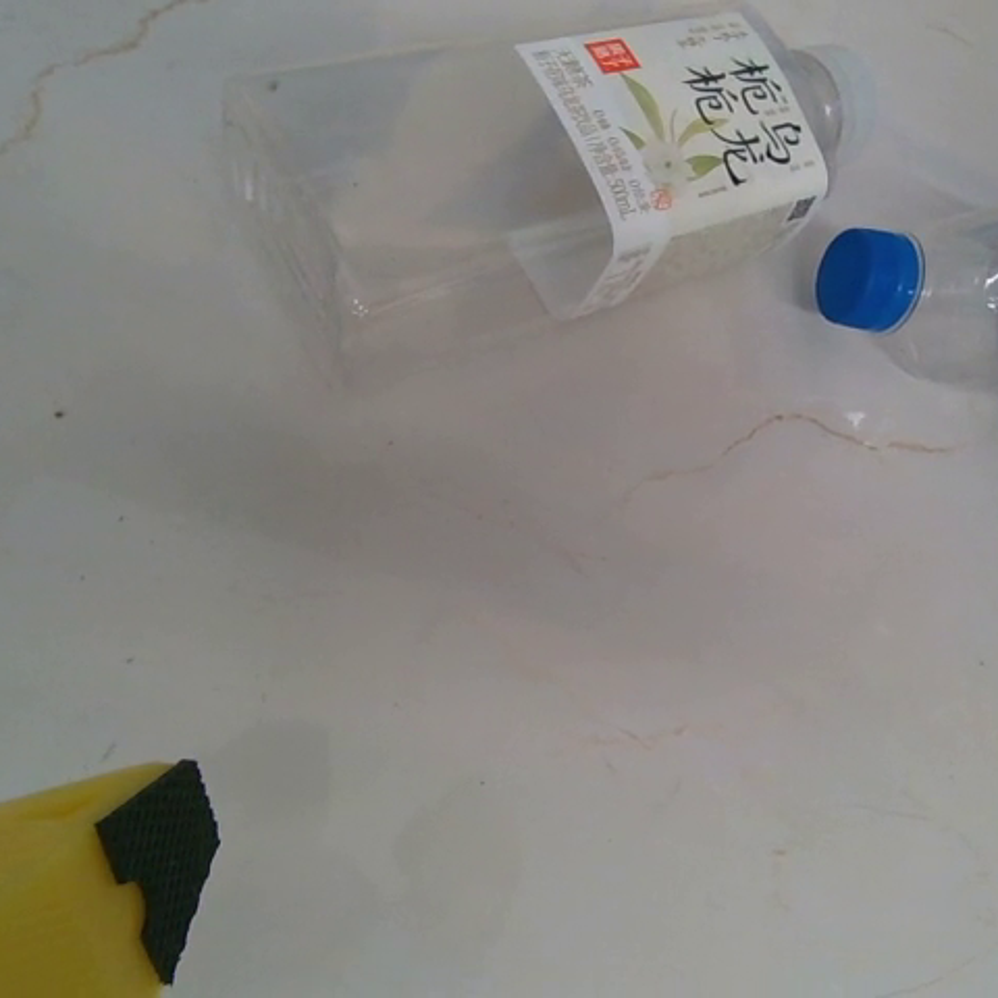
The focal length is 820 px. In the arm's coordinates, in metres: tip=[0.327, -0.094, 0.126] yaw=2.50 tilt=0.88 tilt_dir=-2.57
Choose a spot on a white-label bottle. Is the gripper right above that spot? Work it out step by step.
White-label bottle: pixel (552, 177)
Going straight down, the gripper lands at: (424, 802)
Error right in the image ≈ 0.012 m
Error up in the image ≈ 0.141 m
Image right, in the arm's axes = (cos(yaw), sin(yaw)) = (cos(2.50), sin(2.50)) = (-0.801, 0.598)
Image up, in the arm's axes = (-sin(yaw), cos(yaw)) = (-0.598, -0.801)
Move = error right × image right + error up × image up = 0.012 × (-0.801, 0.598) + 0.141 × (-0.598, -0.801) = (-0.094, -0.106) m
New position = tip + move = (0.327, -0.094) + (-0.094, -0.106) = (0.233, -0.200) m
Length of the move = √((-0.094)² + (-0.106)²) = 0.142 m
Lined up (within 0.02 m)? 0.142 ≥ 0.02, so no
